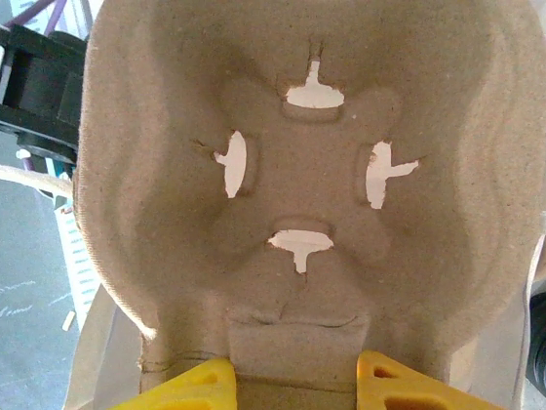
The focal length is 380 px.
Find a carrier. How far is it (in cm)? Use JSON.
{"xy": [469, 195], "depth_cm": 9.6}
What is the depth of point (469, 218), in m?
0.096
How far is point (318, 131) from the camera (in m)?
0.135
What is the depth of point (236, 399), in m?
0.070
